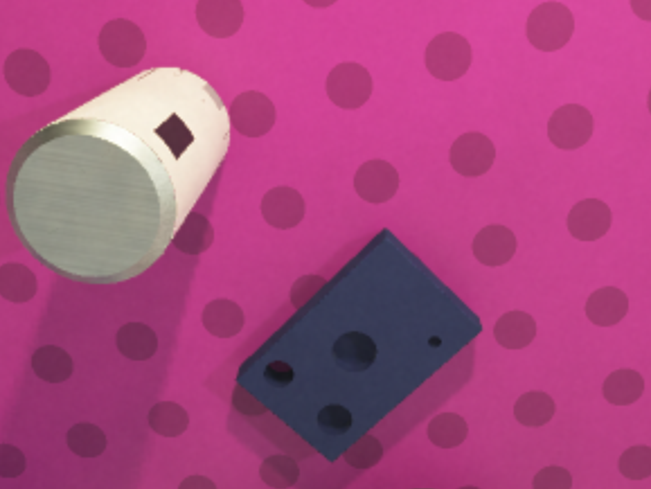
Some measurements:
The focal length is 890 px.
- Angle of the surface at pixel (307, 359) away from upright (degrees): 90 degrees
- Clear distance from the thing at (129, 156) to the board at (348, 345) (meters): 0.07 metres
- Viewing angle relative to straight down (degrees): 18 degrees
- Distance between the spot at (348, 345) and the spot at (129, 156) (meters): 0.18 metres
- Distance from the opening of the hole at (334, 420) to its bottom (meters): 0.01 metres
